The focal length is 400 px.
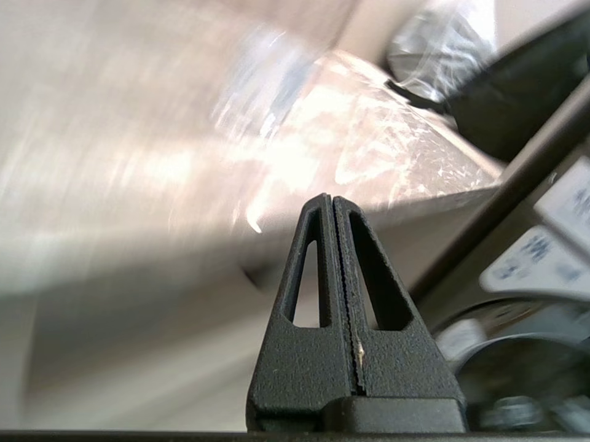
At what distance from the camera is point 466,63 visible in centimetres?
90.9

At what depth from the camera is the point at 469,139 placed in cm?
85.7

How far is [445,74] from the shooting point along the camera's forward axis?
3.041 feet

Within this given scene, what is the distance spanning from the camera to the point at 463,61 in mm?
912

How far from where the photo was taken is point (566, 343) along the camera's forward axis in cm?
66.1

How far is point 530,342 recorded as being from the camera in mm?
702
